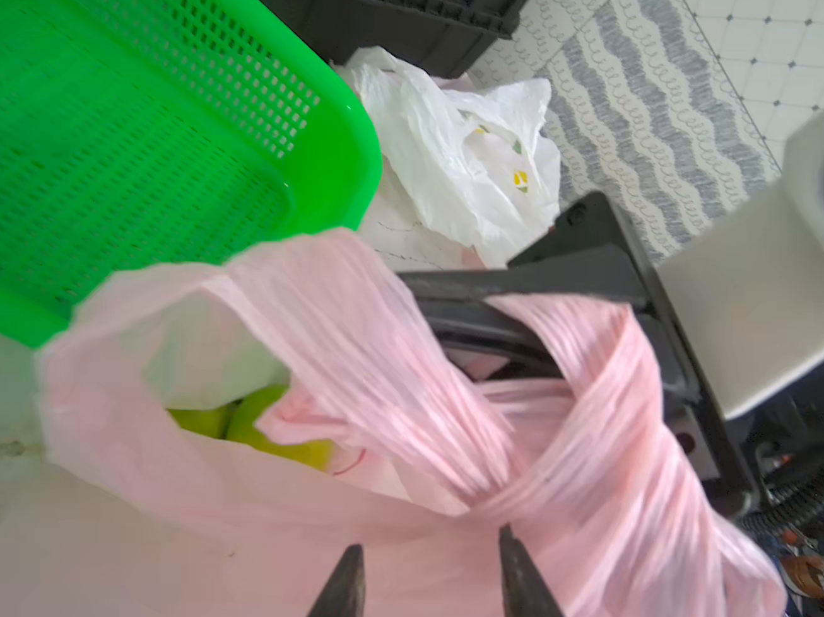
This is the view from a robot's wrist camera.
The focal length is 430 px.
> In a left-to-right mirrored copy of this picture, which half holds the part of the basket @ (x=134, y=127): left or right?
Right.
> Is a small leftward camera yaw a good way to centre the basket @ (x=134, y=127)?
Yes.
